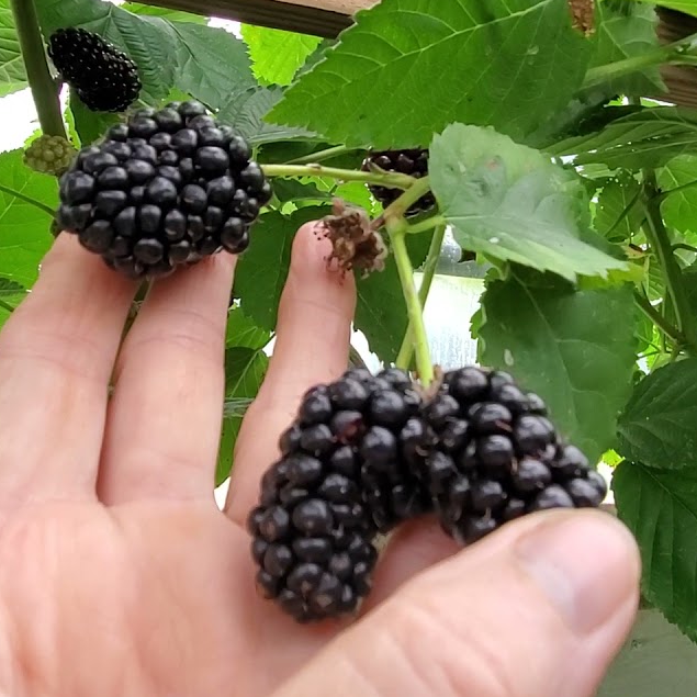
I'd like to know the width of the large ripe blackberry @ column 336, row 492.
0.8 inches.
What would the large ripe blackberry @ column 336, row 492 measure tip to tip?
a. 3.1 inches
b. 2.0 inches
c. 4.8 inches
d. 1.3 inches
d
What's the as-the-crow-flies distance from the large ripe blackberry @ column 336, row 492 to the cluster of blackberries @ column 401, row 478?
0.4 inches.
